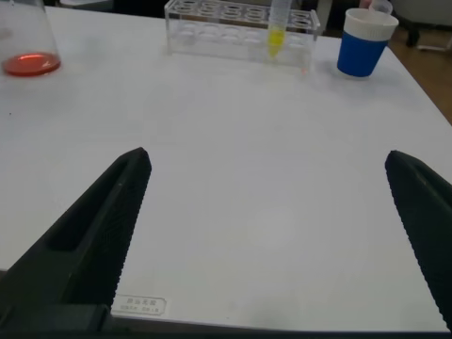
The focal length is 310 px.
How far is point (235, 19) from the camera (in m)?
0.517
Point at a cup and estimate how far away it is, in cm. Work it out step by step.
Position in the image: (370, 24)
Edge pixels: (342, 38), (384, 48)
Apparent size = √((384 - 342)² + (48 - 38)²) = 43 px
Real size ≈ 6.4 cm
Depth = focal length · real size / apparent size = 310 · 6.4 / 43 = 46.1 cm
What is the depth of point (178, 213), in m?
0.272
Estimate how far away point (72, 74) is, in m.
0.432
